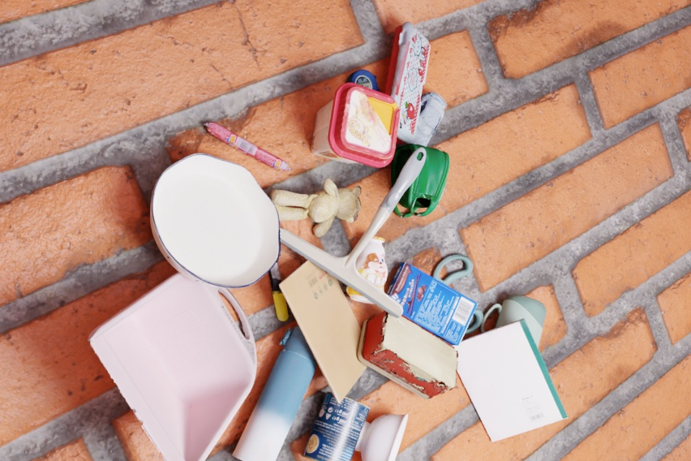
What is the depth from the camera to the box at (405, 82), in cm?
125.1
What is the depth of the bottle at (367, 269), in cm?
122.2
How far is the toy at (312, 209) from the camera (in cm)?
118.2
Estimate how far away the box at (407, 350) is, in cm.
123.6
